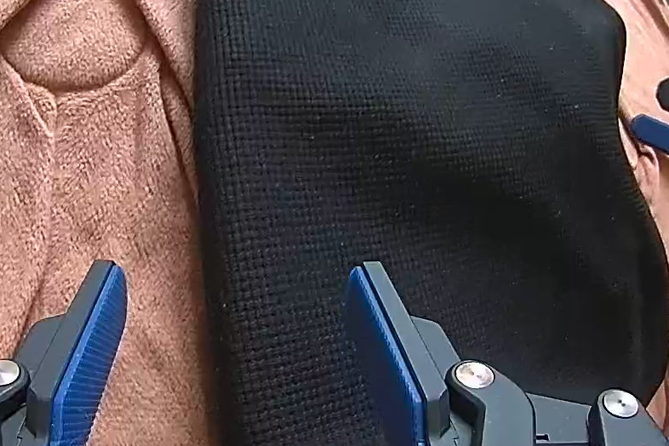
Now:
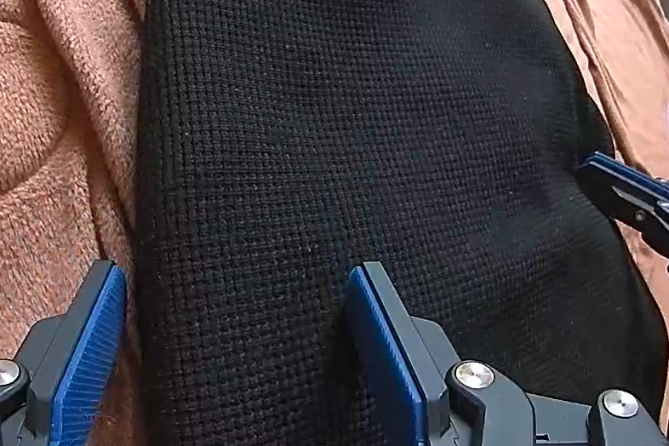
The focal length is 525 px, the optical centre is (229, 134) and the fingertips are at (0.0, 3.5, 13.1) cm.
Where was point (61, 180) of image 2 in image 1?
[142, 77]
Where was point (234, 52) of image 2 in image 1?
[267, 3]
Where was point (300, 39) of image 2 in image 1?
out of view
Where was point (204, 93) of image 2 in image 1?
[242, 32]
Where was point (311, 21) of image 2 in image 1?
out of view
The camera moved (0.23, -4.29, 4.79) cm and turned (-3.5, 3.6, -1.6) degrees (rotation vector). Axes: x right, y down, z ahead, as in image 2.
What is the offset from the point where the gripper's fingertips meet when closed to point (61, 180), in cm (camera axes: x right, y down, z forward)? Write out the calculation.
In image 1: (142, 77)
Lens distortion: small
Without the rotation = (142, 77) rotated by (3.5, -3.6, 1.6) degrees = (109, 40)
Shift in y = 40 - 180 = -140 px
Pixels from centre = 40 - 134 = -94 px
Depth = (focal length × move down - pixels from centre × move ahead) / shift = (525 × (-4.29) - (-94) × 4.79) / (-140) = (-2252.25 - (-450.26)) / (-140) = -1801.99 / (-140) = 12.9 cm
Right of the camera ≈ -4.3 cm
Down from the camera ≈ 1.2 cm
From the fingertips = (right, down, depth) - fingertips = (-4.3, 1.2, 12.9) - (0.0, 3.5, 13.1) = (-4.3, -2.3, -0.2) cm
Between the fingers? no
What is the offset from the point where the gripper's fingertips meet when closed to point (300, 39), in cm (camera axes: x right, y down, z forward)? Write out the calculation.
In image 1: out of view, so can't triangulate
Depth by eye ≈ 15.0 cm
Right of the camera = (x - centre x) × depth / focal length = (300 - 229) × 15.0 / 525 = 2.0 cm
Down from the camera = (y - centre y) × depth / focal length = (39 - 134) × 15.0 / 525 = -2.7 cm
From the fingertips = (right, down, depth) - fingertips = (2.0, -2.7, 15.0) - (0.0, 3.5, 13.1) = (2.0, -6.2, 1.9) cm
Between the fingers? no
